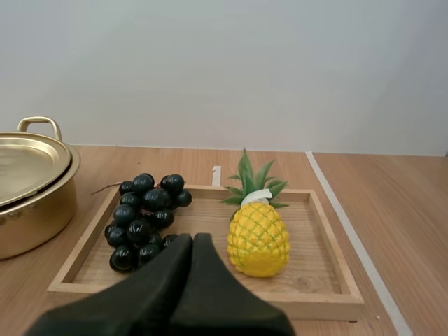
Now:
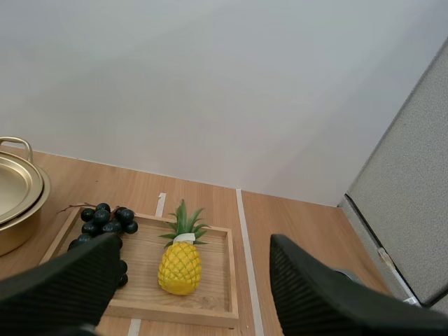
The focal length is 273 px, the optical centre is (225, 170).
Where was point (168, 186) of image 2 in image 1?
[222, 159]
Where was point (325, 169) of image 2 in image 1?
[423, 104]
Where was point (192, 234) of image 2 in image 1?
[267, 190]
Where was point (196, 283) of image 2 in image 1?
[286, 254]
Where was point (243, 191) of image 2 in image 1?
[315, 153]
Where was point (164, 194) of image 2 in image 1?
[219, 167]
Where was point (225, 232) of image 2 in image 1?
[307, 194]
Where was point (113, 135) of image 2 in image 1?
[150, 108]
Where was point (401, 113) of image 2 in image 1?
out of view
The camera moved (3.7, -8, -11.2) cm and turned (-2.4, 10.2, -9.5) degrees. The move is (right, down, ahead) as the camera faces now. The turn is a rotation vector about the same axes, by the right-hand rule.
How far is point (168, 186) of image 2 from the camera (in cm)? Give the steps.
In image 1: (222, 159)
Lens distortion: small
Corrected for the turn = (222, 159) rotated by (2.4, -10.2, 9.5) degrees = (176, 143)
Disparity in y = 143 - 186 = -43 px
Pixels from centre = 143 - 170 = -27 px
Depth = (focal length × move down - pixels from centre × move ahead) / disparity = (273 × (-8) - (-27) × (-11.2)) / (-43) = (-2184 - 302.4) / (-43) = -2486.4 / (-43) = 57.8 cm
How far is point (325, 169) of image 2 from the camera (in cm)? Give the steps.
In image 1: (423, 104)
Lens distortion: small
Corrected for the turn = (423, 104) rotated by (2.4, -10.2, 9.5) degrees = (366, 126)
Disparity in y = 126 - 169 = -43 px
Pixels from centre = 126 - 170 = -44 px
Depth = (focal length × move down - pixels from centre × move ahead) / disparity = (273 × (-8) - (-44) × (-11.2)) / (-43) = (-2184 - 492.8) / (-43) = -2676.8 / (-43) = 62.3 cm
